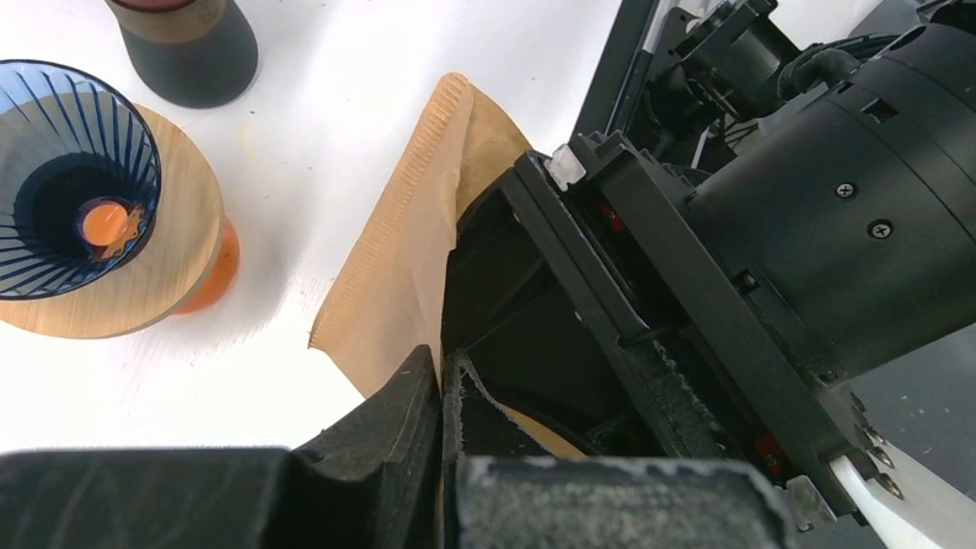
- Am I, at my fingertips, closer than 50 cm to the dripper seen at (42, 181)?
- yep
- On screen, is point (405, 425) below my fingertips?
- yep
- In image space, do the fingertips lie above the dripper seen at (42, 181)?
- nope
